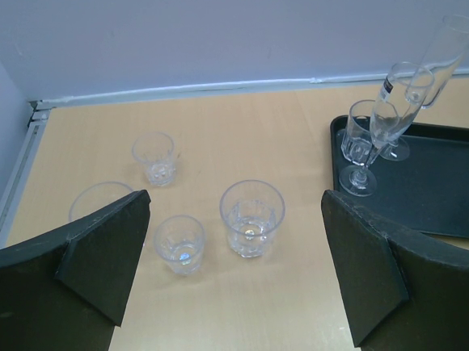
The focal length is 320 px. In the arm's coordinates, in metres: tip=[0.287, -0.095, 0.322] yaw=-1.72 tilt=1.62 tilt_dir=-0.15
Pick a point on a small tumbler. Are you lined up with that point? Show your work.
Small tumbler: at (251, 207)
Where the gripper would land if lowered straight down: (235, 346)
Error right in the image ≈ 0.021 m
Error up in the image ≈ 0.173 m
Image right, in the arm's axes = (cos(yaw), sin(yaw)) = (cos(-1.72), sin(-1.72)) = (-0.149, -0.989)
Image up, in the arm's axes = (-sin(yaw), cos(yaw)) = (0.989, -0.149)
Move = error right × image right + error up × image up = 0.021 × (-0.149, -0.989) + 0.173 × (0.989, -0.149) = (0.168, -0.047) m
Target = tip + move = (0.287, -0.095) + (0.168, -0.047) = (0.455, -0.142) m
Length of the move = √(0.168² + (-0.047)²) = 0.174 m
Lined up (within 0.02 m)? 0.174 ≥ 0.02, so no
